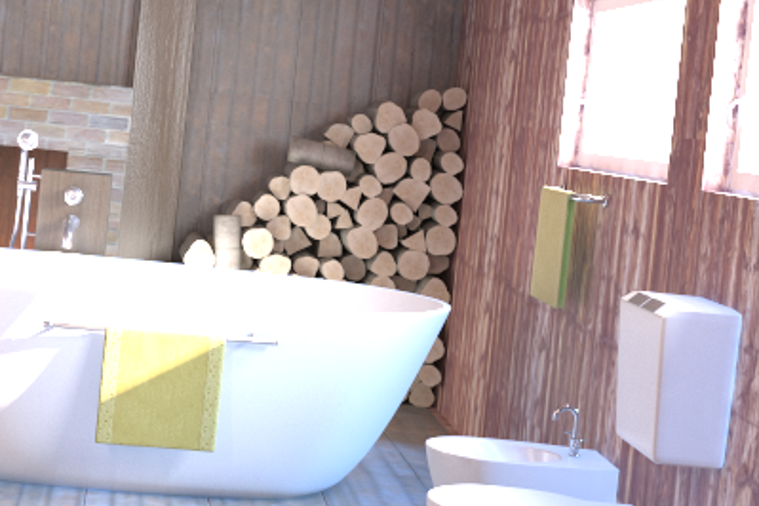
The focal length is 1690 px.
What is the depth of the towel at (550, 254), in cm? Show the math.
Edge pixels: (558, 187), (547, 304)
Actual span ≈ 36.9 cm
Apparent span = √((558 − 547)² + (304 − 187)²) = 118 px
Depth = focal length × actual span ÷ apparent span = 1690 × 36.9 ÷ 118 = 528.5 cm
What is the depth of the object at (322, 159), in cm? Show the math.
Edge pixels: (288, 150), (359, 162)
Actual span ≈ 32.2 cm
Apparent span = √((359 − 288)² + (162 − 150)²) = 72 px
Depth = focal length × actual span ÷ apparent span = 1690 × 32.2 ÷ 72 = 755.8 cm
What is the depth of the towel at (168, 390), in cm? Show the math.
Edge pixels: (101, 383), (219, 395)
Actual span ≈ 36.2 cm
Apparent span = √((219 − 101)² + (395 − 383)²) = 119 px
Depth = focal length × actual span ÷ apparent span = 1690 × 36.2 ÷ 119 = 514.1 cm
